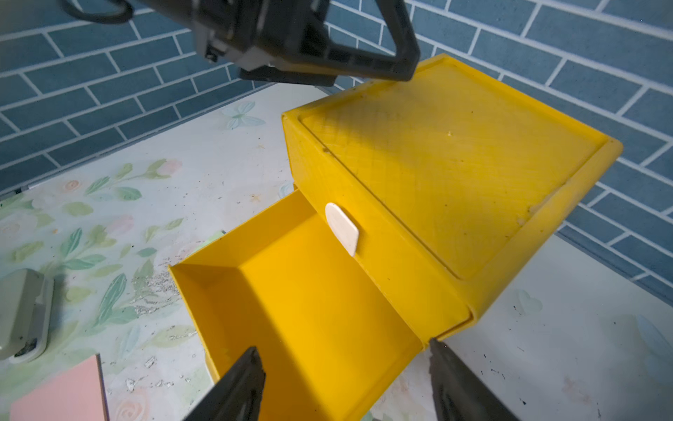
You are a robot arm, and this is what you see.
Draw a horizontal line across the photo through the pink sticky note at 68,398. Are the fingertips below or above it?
above

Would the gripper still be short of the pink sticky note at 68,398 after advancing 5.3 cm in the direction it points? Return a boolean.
true

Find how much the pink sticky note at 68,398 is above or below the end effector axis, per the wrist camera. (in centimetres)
down 19.5 cm

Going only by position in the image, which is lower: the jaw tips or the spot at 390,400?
the spot at 390,400

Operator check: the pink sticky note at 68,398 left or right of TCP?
left

